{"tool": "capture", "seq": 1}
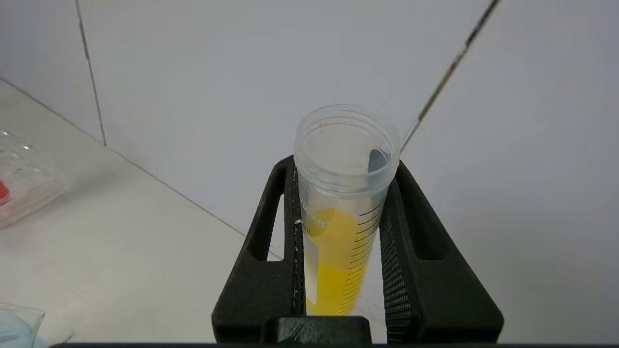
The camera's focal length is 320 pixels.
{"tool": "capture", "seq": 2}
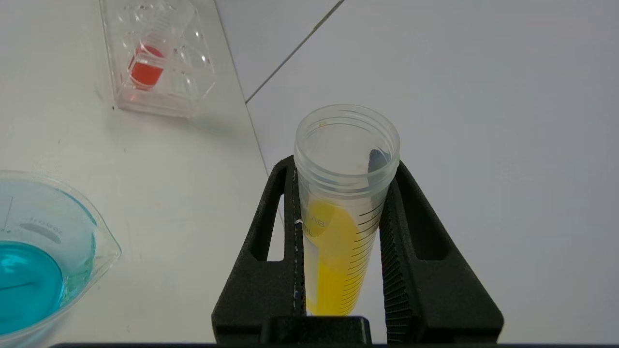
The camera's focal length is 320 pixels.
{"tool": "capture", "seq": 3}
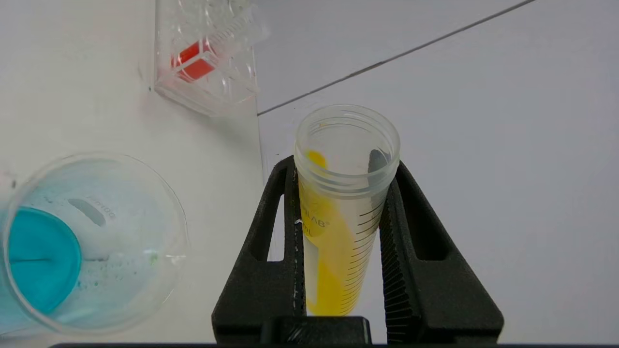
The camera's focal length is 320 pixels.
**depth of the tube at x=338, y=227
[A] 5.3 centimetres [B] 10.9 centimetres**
[B]

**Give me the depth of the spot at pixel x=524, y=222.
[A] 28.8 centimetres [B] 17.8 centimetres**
[A]

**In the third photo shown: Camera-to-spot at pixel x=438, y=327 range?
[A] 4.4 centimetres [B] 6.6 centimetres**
[B]

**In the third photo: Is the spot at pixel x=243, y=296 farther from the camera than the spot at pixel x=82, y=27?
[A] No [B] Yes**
[A]

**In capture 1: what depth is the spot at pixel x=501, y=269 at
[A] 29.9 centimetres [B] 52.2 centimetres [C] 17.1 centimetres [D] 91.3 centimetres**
[A]

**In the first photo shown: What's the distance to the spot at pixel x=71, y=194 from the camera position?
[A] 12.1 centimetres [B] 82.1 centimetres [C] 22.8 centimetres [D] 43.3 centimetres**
[D]

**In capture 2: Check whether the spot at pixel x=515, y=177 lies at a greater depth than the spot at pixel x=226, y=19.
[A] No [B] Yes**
[A]

